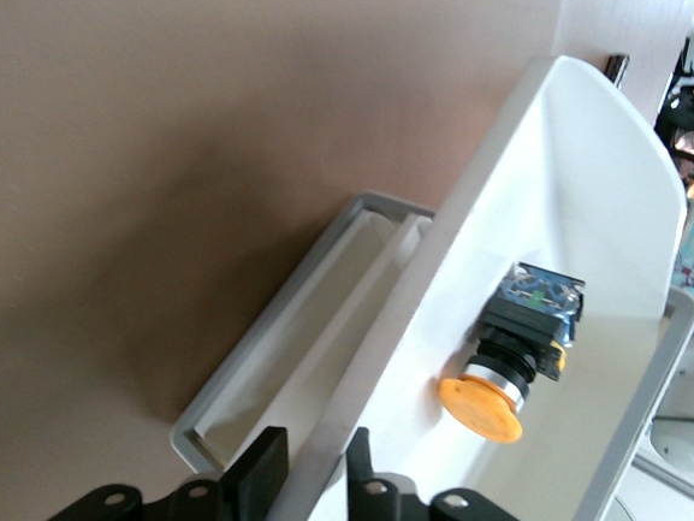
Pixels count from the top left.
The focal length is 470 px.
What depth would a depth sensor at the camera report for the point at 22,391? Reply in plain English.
Roughly 28.8 centimetres from the viewpoint.
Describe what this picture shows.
A black gripper reaches over a white bin holding a push-button part with a round cap, with another light-coloured container beside it on a brownish surface.
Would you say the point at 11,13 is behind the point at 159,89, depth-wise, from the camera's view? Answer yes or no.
no
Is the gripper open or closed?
The gripper is open.
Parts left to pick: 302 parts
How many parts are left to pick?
There are 302 parts left to pick.
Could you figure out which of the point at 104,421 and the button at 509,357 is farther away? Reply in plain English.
The point at 104,421, I'd say.
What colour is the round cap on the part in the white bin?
Yellow-orange
